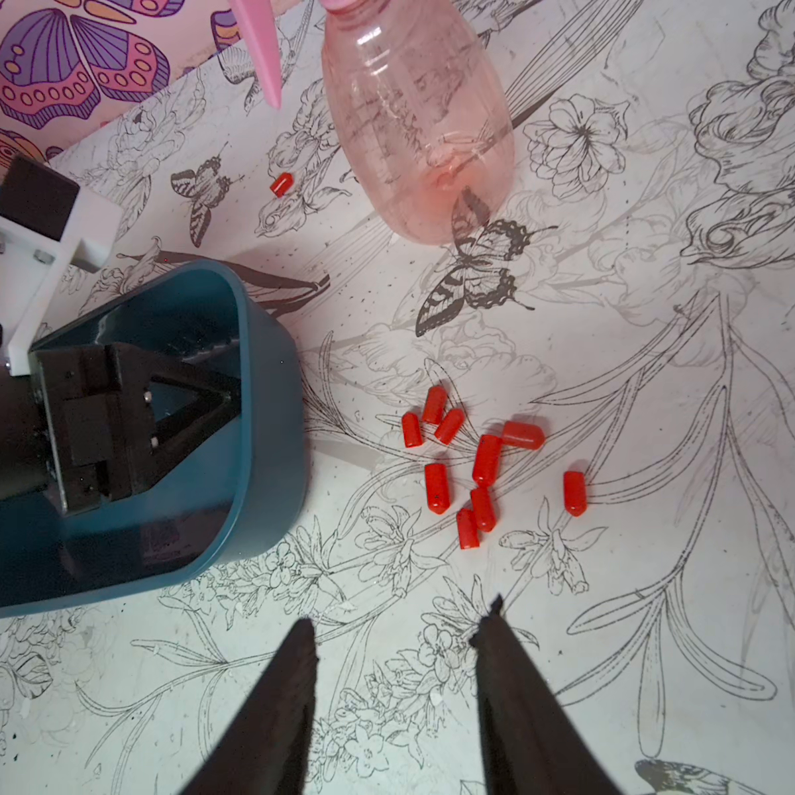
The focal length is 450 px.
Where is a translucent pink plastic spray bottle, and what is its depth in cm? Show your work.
Position in the image: (415, 138)
Edges: (338, 135), (501, 88)
Size in the image = sqrt((501 - 338)^2 + (135 - 88)^2) = 170 px
True size ≈ 7.9 cm
Depth = focal length * true size / size in the image = 450 * 7.9 / 170 = 20.9 cm
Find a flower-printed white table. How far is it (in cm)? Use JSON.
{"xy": [737, 550], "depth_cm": 17.5}
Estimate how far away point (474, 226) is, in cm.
25.8
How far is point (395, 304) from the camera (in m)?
0.272
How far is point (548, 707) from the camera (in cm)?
6.9
